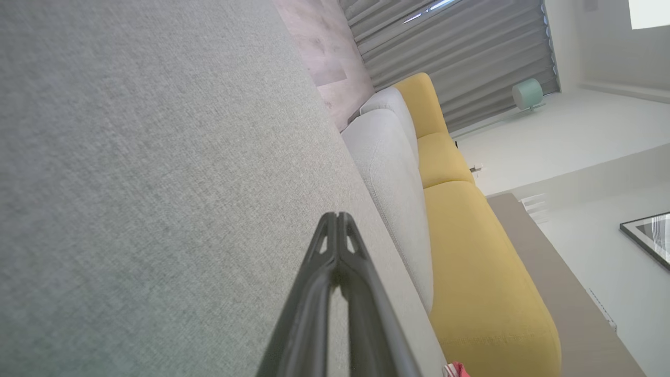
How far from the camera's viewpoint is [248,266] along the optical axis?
155 millimetres

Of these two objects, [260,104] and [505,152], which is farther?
[505,152]

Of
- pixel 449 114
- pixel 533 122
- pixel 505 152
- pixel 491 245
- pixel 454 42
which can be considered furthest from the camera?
pixel 449 114

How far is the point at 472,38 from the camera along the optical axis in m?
2.922

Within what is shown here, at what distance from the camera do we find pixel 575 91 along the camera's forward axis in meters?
2.777

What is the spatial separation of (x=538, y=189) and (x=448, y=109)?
77.51 inches

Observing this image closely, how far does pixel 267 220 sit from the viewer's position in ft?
0.585

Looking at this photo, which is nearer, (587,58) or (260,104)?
(260,104)

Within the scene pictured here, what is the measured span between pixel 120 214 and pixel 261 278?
0.271 ft

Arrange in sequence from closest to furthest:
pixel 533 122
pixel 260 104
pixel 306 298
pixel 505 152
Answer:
1. pixel 306 298
2. pixel 260 104
3. pixel 505 152
4. pixel 533 122

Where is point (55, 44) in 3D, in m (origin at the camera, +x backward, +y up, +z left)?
(-0.101, 0.067, 0.120)

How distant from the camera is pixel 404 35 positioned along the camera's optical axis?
306.7 cm

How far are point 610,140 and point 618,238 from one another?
0.806m

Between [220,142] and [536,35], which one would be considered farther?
[536,35]

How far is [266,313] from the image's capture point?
15.6 centimetres

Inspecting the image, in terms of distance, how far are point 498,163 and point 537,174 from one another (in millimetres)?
422

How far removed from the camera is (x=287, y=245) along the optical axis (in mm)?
189

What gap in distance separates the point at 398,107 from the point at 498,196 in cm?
95.5

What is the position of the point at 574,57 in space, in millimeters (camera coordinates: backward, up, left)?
(-2716, 1604, -2694)

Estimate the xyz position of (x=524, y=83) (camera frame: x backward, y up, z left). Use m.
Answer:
(-2.641, 1.240, -2.010)

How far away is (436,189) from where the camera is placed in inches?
63.94

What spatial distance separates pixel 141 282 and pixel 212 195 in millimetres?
57

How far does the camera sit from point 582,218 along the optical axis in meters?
1.598
